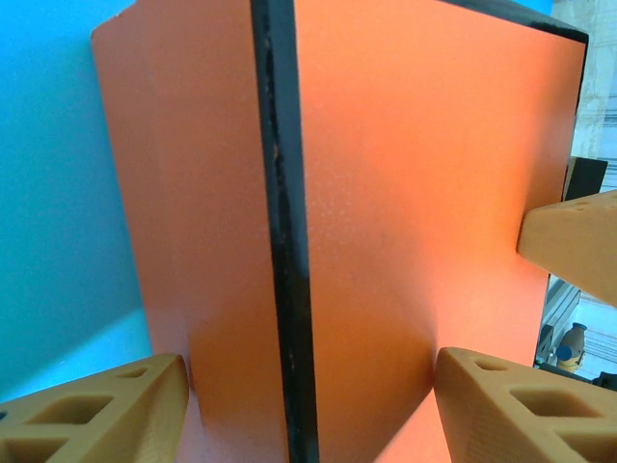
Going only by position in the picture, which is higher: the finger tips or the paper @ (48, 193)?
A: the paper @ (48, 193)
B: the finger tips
A
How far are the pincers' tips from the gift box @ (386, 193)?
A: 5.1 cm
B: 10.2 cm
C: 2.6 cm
A
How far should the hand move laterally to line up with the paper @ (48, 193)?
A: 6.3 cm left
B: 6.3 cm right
A
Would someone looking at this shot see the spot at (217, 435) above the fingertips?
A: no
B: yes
A
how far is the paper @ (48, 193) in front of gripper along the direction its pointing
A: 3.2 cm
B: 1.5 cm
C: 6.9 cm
B
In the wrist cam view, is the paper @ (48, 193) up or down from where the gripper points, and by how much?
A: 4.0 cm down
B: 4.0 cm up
B
